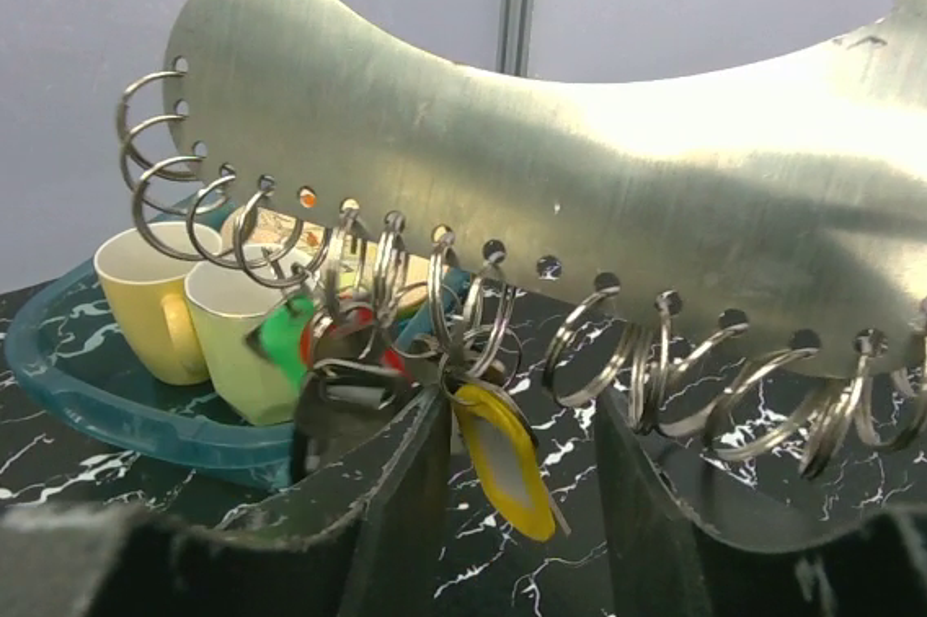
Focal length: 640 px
To tap the pale mug near <230, 304> on the edge farthest from the gripper, which edge should the gripper aim for, right or left as seen by the camera? Left.
Does a leftward nudge carry the yellow mug near <142, 279> away from the centre or toward the centre of the image? Away from the centre.
